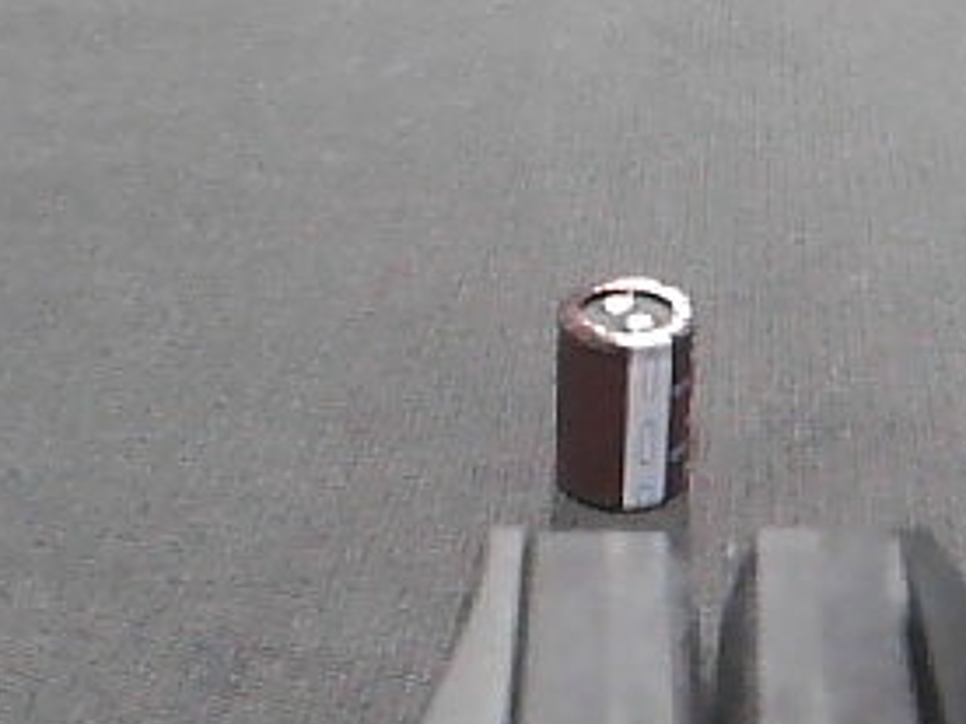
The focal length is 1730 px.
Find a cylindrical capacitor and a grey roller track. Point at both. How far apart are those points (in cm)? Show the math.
Cylindrical capacitor: at (628, 330), depth ≈ 36.0 cm
Grey roller track: at (106, 183), depth ≈ 50.1 cm
Offset across the image ≈ 15.9 cm
Depth offset = 50.1 − 36.0 = 14.1 cm
Straight-line distance = √(offset across the image² + depth offset²) = √(15.9² + 14.1²) = 21.3 cm
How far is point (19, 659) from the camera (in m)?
0.322
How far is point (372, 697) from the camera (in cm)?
32.0
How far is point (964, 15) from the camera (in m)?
0.683
